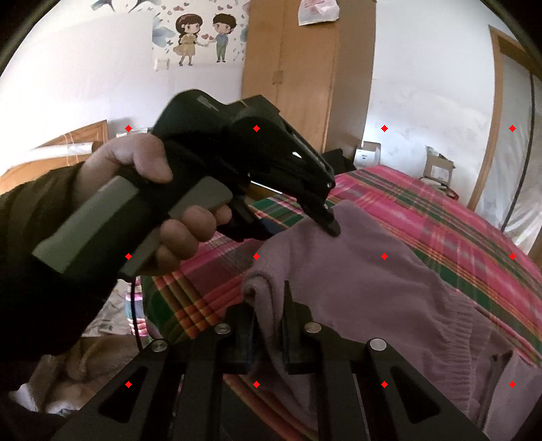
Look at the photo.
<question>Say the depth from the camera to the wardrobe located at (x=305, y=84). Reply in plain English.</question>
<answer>Its depth is about 1005 millimeters.</answer>
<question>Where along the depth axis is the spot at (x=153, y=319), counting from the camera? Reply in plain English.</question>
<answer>164 millimeters, roughly.</answer>
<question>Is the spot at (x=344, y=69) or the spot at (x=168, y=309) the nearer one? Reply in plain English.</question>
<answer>the spot at (x=168, y=309)</answer>
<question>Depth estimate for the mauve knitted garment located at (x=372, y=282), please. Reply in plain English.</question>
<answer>Around 166 millimeters.</answer>
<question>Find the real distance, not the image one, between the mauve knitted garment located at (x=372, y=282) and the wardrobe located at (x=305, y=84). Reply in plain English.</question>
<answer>Somewhere around 1251 millimeters.</answer>
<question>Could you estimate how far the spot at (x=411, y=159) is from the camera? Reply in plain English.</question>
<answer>Maybe 1189 millimeters.</answer>
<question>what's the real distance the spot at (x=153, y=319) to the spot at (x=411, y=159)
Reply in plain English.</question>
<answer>It comes to 1634 millimeters.</answer>
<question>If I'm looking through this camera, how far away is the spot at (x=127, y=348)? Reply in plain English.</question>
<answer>Approximately 300 millimeters.</answer>
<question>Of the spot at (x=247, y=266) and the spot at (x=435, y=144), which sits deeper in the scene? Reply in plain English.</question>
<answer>The spot at (x=435, y=144), I'd say.</answer>
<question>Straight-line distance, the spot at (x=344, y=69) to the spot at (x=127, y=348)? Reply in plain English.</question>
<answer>That's roughly 1496 millimeters.</answer>
